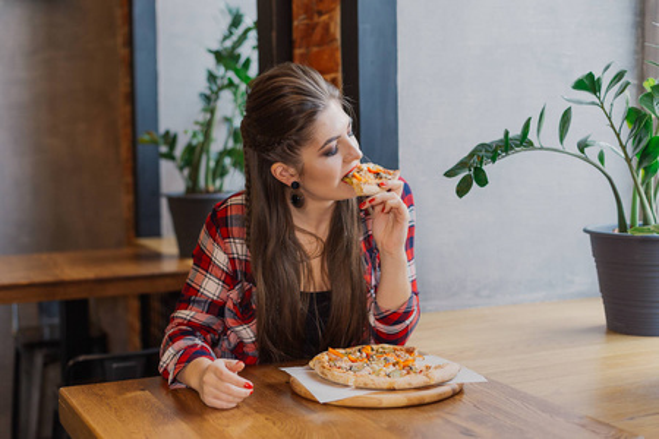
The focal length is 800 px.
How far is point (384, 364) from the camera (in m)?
1.391
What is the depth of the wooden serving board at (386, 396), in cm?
128.5
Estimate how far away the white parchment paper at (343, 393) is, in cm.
137.8
